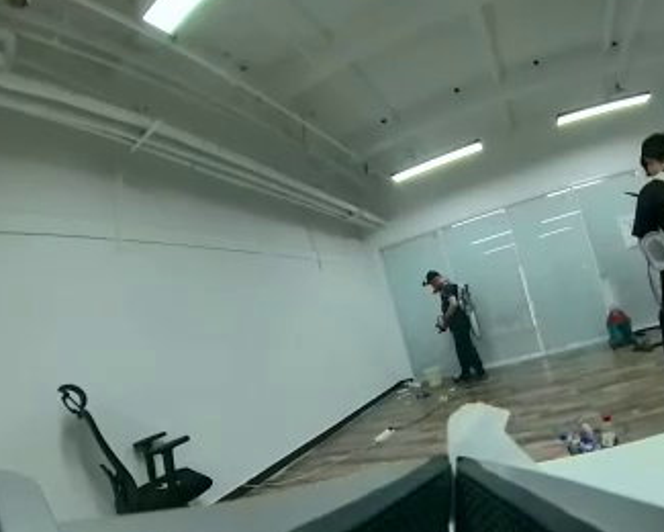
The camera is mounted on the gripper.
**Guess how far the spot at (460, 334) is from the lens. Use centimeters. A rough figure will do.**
That's 364 cm.

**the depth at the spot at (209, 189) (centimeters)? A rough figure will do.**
320 cm or so.

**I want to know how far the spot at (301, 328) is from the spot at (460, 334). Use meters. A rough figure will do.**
Best guess: 1.98 m.

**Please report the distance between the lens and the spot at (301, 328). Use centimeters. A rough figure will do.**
345 cm or so.

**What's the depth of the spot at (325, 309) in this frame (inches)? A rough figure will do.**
151 in.

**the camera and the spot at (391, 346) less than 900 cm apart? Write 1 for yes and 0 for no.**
1

